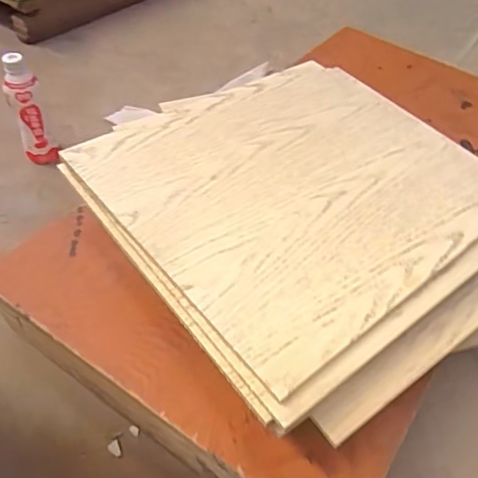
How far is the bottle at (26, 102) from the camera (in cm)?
88.6
